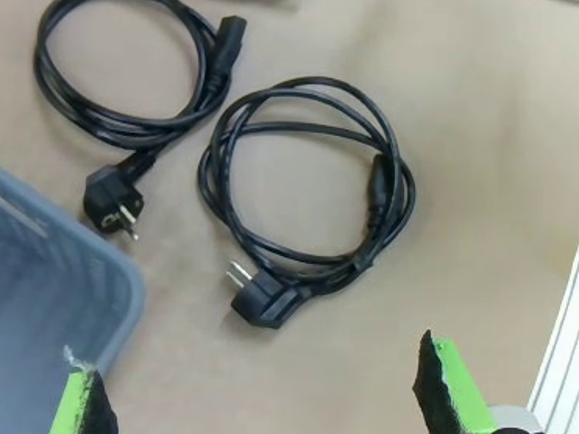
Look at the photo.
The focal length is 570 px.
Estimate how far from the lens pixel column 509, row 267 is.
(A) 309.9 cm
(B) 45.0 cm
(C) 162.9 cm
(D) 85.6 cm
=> (B) 45.0 cm
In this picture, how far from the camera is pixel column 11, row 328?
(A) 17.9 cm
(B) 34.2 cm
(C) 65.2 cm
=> (B) 34.2 cm
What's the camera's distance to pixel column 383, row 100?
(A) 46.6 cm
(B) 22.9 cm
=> (A) 46.6 cm
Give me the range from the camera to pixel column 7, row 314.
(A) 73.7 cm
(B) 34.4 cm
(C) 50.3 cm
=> (B) 34.4 cm
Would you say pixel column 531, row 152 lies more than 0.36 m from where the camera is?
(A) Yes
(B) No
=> (A) Yes
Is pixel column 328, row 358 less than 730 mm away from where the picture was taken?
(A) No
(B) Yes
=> (B) Yes
